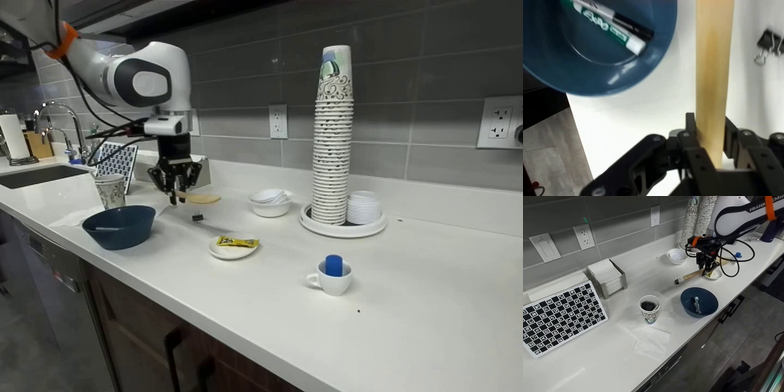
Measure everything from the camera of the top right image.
Prompt: Does the camera see the wooden spoon seen at (x=712, y=78) from a shorter distance than the countertop seen at (x=647, y=114)? Return a boolean.
Response: True

Prompt: Does the camera see the blurred binder clip seen at (x=768, y=40) from a shorter distance than the spot at pixel (x=556, y=161)? Return a boolean.
Response: True

Prompt: Does the camera see the blue bowl seen at (x=587, y=69) from a shorter distance than the spot at pixel (x=649, y=137)? Return a boolean.
Response: False

Prompt: Does the camera see the spot at pixel (x=724, y=120) from a shorter distance than the spot at pixel (x=701, y=181)? Return a boolean.
Response: False

